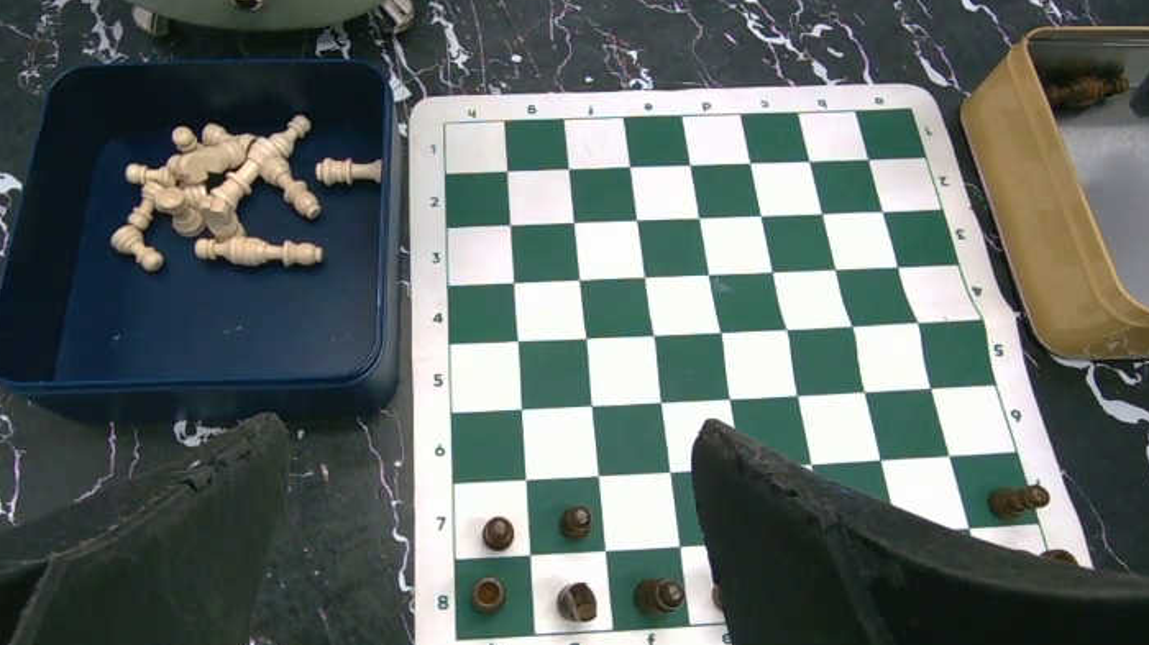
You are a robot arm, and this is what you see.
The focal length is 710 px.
1. In this image, is the blue tray narrower than 0.5m?
[A] No [B] Yes
B
2. Which is closer to where the photo was taken from, the dark pawn at (576, 521) or the blue tray?
[A] the blue tray [B] the dark pawn
B
